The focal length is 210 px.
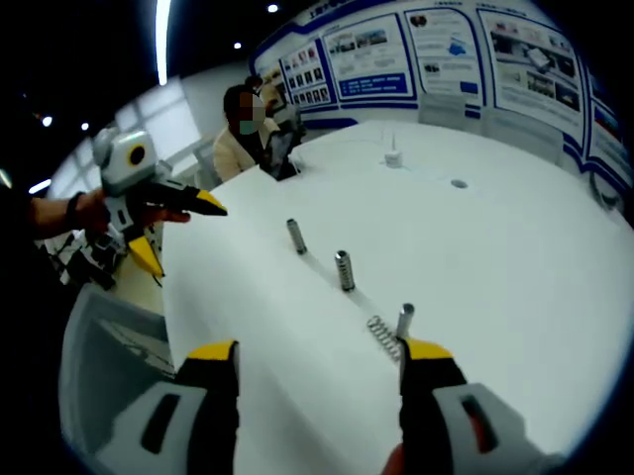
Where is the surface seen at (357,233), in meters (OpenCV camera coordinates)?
(0.057, -0.019, 0.316)

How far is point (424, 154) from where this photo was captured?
1.650 feet

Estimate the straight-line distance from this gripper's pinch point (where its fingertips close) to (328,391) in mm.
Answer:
82

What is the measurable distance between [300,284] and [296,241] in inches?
2.48

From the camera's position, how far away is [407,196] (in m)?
0.36

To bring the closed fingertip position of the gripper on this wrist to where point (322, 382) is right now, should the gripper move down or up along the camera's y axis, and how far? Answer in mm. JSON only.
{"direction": "down", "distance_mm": 69}

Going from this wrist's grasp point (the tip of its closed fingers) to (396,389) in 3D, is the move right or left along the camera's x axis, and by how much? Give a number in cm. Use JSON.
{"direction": "right", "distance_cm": 6.4}

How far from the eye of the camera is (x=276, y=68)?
2657 mm

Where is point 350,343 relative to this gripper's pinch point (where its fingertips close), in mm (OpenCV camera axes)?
(26, 38, 67)

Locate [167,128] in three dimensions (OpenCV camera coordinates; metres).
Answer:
(-3.031, -2.332, 2.815)

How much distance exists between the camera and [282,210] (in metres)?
0.43

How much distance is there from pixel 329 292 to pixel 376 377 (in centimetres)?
11.7

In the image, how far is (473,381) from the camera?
0.401 feet

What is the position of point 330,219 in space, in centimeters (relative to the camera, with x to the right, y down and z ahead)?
(1.8, -4.5, 36.1)

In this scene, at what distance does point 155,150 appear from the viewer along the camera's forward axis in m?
2.85

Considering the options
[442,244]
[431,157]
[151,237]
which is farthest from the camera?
[151,237]

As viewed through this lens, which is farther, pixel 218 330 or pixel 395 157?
pixel 395 157

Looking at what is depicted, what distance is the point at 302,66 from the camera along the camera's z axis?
229.4 centimetres

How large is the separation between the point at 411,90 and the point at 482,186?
2.01 metres

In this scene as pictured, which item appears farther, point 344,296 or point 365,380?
point 344,296

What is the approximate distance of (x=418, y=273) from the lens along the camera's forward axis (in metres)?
0.23

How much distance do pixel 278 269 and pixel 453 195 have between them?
0.34 metres

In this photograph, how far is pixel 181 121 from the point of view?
2.93 meters

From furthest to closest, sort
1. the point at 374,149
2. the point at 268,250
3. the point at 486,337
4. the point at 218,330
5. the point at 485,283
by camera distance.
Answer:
the point at 374,149 → the point at 268,250 → the point at 218,330 → the point at 485,283 → the point at 486,337

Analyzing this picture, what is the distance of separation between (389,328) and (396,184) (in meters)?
0.31

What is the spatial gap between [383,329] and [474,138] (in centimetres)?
87.2
